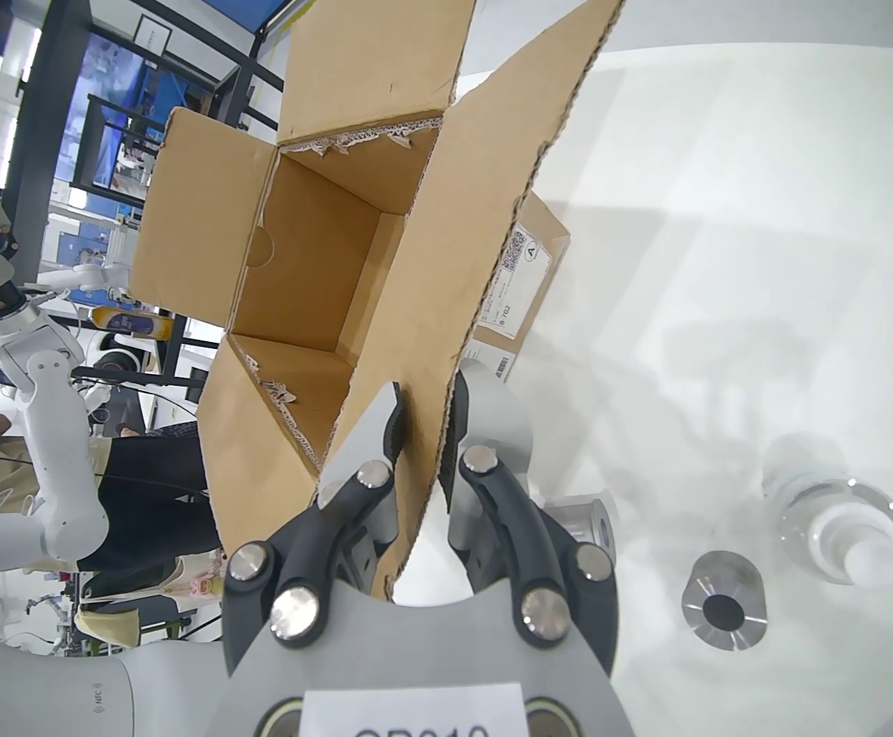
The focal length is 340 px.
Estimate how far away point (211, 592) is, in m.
1.158
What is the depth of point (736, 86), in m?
0.213
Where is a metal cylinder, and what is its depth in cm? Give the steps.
Position in the image: (725, 601)
Edges: (681, 600), (764, 600)
Span in the image = 764 − 681 = 83 px
Real span ≈ 3.9 cm
Distance = focal length × real span / span in the image = 340 × 3.9 / 83 = 16.0 cm
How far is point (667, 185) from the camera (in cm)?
24.3
